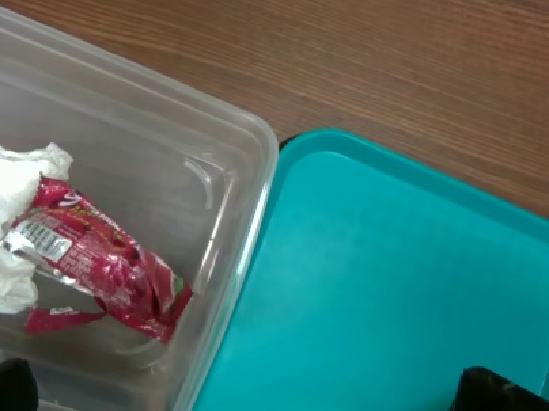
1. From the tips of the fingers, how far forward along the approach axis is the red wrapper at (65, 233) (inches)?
6.0
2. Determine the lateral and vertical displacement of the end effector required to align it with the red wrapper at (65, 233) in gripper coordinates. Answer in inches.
left by 4.0 / down by 1.6
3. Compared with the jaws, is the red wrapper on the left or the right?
left
